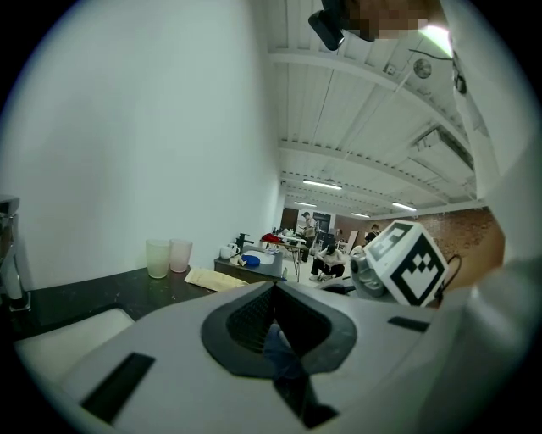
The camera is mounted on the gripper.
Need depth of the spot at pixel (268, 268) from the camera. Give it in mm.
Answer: Roughly 921 mm from the viewpoint.
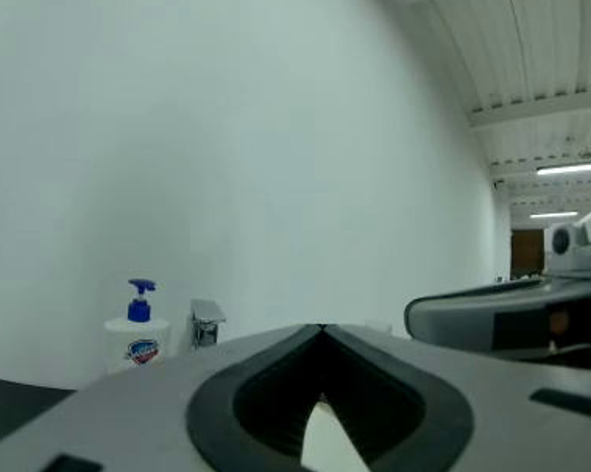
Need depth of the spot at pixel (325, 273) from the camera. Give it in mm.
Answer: Roughly 609 mm from the viewpoint.
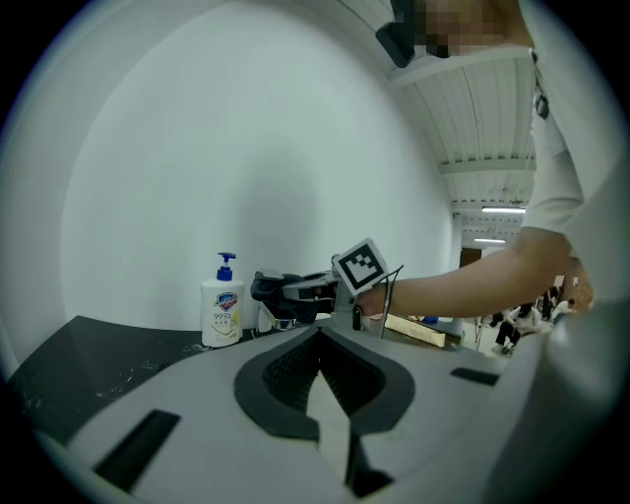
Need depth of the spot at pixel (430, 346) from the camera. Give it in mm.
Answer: Roughly 351 mm from the viewpoint.
